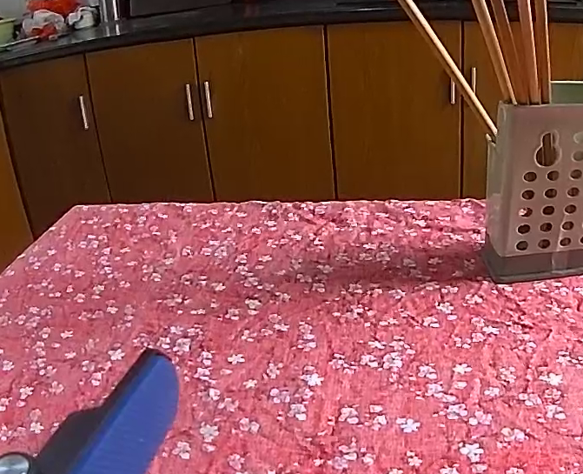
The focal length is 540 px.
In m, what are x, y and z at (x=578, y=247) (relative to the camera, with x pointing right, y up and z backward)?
(0.223, -0.010, -0.376)

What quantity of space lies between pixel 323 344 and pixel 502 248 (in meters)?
0.155

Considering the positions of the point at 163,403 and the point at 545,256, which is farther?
the point at 545,256

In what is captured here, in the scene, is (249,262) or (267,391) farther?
(249,262)

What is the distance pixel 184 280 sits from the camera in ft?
1.479

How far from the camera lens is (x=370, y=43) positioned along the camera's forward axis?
1401mm

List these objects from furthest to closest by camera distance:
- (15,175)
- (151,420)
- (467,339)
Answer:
(15,175) > (467,339) > (151,420)

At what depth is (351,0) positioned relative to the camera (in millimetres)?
1517

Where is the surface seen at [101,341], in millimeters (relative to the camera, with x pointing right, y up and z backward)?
(-147, -79, -384)

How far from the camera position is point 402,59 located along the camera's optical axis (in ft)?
4.615

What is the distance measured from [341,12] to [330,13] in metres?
0.031

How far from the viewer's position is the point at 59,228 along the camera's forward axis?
1.889 feet

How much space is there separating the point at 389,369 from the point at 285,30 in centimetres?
127.3

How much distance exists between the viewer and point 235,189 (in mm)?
1662

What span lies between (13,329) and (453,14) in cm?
133.6

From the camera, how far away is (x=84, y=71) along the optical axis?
1556mm

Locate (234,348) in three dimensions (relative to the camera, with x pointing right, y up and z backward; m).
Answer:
(-0.041, -0.076, -0.364)

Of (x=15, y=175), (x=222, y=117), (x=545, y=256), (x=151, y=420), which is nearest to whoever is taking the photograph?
(x=151, y=420)

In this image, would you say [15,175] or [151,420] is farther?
[15,175]

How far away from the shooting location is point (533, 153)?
1.108ft

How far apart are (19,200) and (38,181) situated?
0.117 m

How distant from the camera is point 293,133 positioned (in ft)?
5.100

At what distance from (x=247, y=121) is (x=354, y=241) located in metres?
1.141
